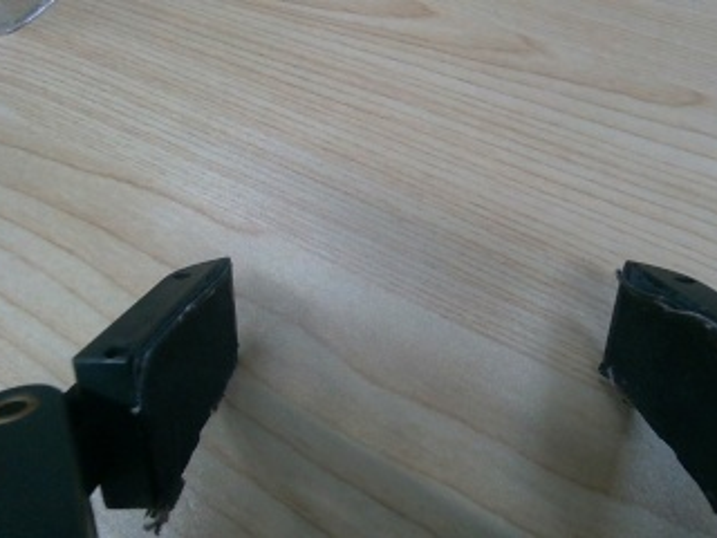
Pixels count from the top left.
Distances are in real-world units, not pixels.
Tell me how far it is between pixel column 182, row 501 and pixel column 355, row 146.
90 mm
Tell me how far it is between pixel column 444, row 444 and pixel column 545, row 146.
81 mm
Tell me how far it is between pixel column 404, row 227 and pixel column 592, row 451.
62 mm
